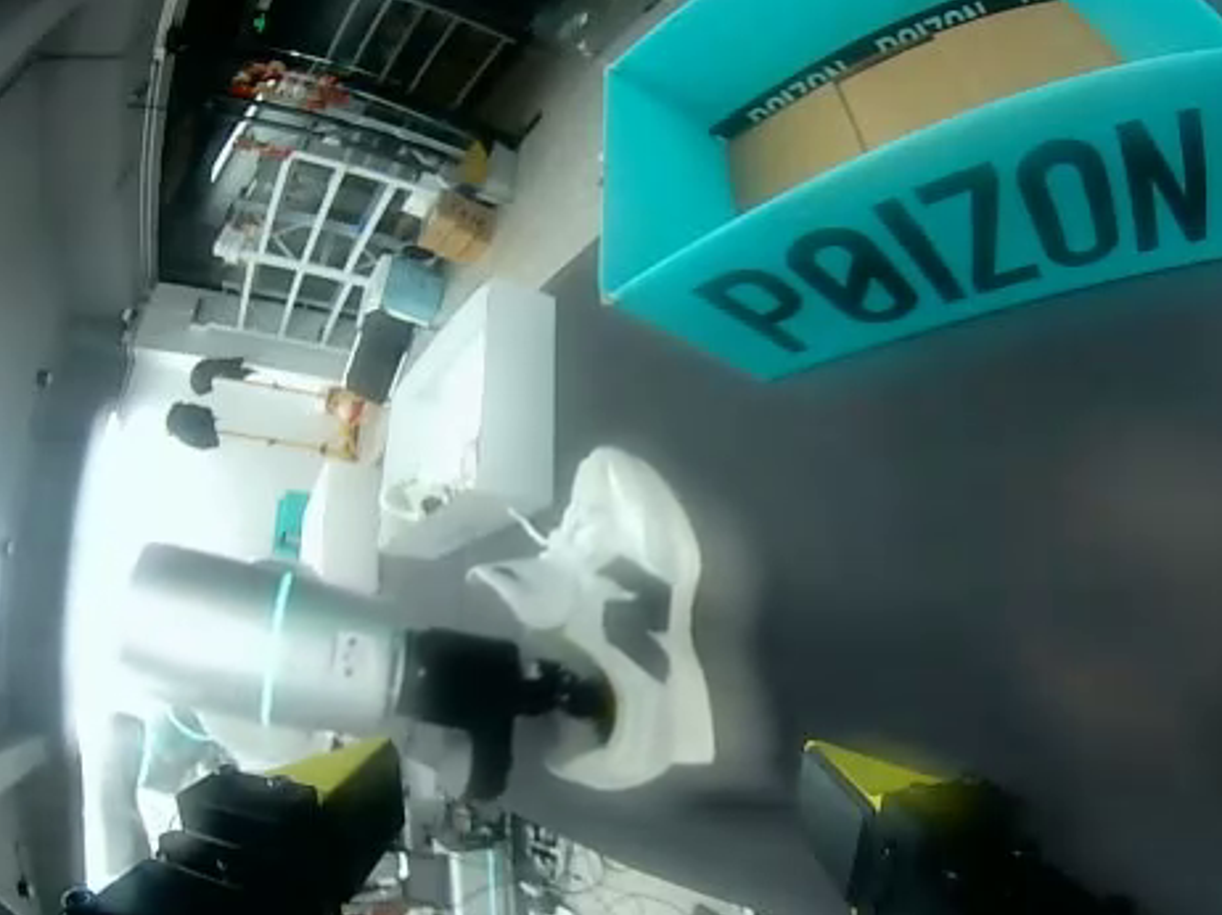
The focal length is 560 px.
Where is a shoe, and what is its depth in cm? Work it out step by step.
Location: (609, 583)
Edge pixels: (565, 514), (671, 765)
Span in the image = √((671 - 565)² + (765 - 514)²) = 272 px
Real span ≈ 21.9 cm
Depth = focal length · real span / span in the image = 560 · 21.9 / 272 = 45.1 cm
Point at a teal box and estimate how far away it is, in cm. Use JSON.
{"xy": [1027, 236], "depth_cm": 18.9}
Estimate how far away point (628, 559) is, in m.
0.434
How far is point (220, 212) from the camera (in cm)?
354.3
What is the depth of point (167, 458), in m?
3.457
